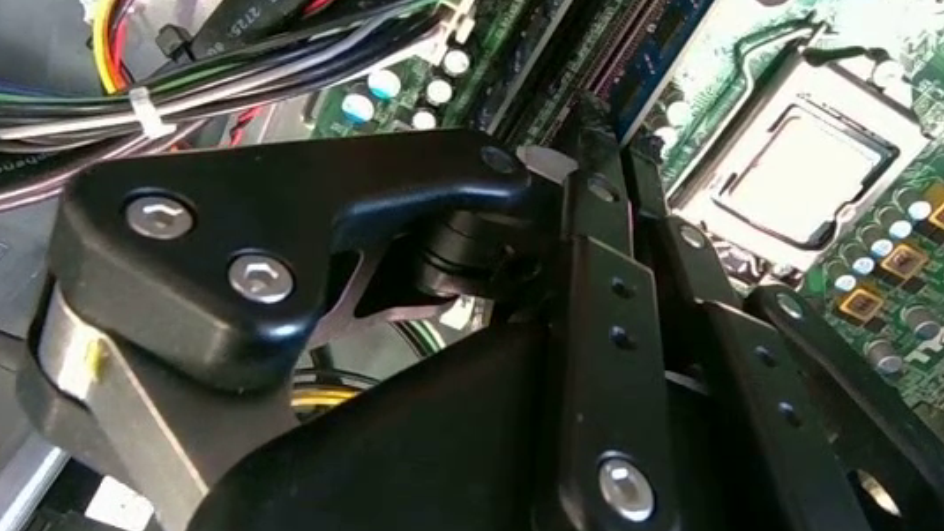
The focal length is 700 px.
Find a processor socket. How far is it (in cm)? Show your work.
Pixel: (809, 156)
Edge pixels: (739, 246), (868, 83)
Size in pixels = √((868 - 739)² + (246 - 83)²) = 208 px
True size ≈ 5.5 cm
Depth = focal length · true size / size in pixels = 700 · 5.5 / 208 = 18.5 cm
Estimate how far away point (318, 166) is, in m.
0.091
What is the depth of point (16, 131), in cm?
10.5
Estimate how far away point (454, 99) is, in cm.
16.8
